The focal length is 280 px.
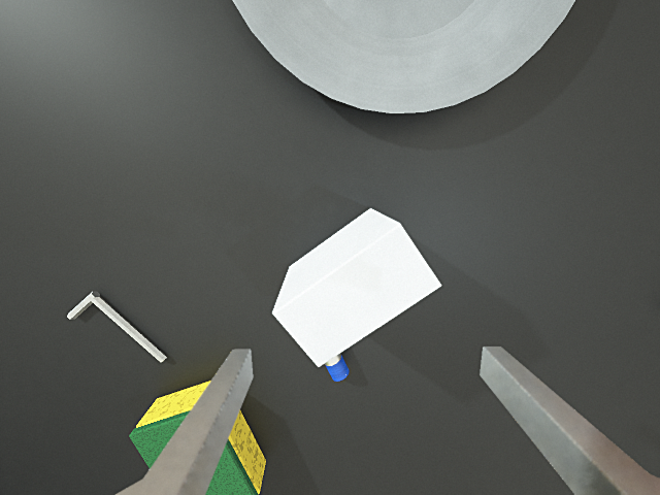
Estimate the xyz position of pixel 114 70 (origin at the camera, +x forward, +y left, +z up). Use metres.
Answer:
(0.171, 0.132, 0.109)

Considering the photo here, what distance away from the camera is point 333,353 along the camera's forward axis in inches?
5.30

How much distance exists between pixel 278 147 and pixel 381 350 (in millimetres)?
169

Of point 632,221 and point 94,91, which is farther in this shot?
point 632,221

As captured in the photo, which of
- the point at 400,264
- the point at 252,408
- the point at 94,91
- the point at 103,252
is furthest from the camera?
the point at 252,408

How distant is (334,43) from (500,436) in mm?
330

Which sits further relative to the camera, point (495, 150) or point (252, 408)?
point (252, 408)

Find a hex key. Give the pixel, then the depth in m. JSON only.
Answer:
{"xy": [119, 321], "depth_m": 0.203}

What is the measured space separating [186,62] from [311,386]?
24.4cm

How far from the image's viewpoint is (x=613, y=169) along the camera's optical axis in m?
0.195

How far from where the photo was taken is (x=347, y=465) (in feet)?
0.806

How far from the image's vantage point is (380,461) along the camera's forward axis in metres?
0.246

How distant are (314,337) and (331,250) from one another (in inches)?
2.03

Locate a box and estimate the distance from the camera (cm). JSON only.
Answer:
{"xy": [352, 286], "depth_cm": 12.7}

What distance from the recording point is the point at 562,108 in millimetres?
184

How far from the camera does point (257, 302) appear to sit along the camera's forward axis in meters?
0.208

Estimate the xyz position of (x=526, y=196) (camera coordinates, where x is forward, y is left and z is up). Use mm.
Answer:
(197, -139, 36)

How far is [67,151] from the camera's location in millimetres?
180

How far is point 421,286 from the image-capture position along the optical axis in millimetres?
128

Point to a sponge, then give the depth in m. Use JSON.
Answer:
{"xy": [234, 460], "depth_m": 0.198}
